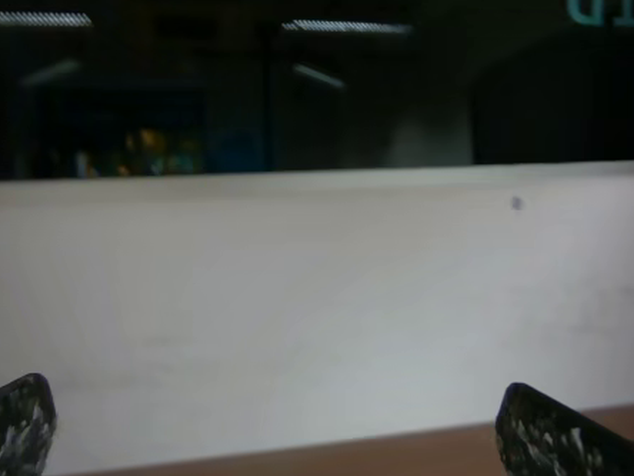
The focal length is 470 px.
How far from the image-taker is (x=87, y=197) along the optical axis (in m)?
0.57

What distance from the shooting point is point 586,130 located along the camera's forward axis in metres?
0.77

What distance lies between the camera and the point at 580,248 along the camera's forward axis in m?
0.73

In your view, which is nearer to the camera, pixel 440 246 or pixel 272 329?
pixel 272 329

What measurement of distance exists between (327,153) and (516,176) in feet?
0.91

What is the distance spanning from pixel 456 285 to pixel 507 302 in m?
0.09

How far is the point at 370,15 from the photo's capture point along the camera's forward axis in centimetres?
67.9

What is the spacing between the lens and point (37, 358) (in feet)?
1.85

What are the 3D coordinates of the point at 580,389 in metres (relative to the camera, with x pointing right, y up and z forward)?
(0.411, -0.237, 0.749)

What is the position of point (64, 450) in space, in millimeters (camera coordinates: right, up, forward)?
(-330, -279, 581)

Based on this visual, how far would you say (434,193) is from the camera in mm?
669

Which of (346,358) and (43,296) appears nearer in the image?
(43,296)

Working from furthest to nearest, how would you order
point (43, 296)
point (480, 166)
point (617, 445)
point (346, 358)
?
point (480, 166)
point (346, 358)
point (43, 296)
point (617, 445)

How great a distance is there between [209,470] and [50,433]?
1.902 ft

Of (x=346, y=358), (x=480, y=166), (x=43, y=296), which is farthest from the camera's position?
(x=480, y=166)

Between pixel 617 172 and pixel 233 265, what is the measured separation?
1.962 ft

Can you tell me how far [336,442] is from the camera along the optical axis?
26.13 inches

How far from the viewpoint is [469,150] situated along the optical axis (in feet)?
2.38

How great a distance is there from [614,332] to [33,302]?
850 mm

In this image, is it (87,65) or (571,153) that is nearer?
(87,65)

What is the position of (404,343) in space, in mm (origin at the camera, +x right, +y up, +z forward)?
(125, -152, 676)

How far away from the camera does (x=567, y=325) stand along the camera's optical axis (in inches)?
28.91

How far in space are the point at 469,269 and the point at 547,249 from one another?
130mm
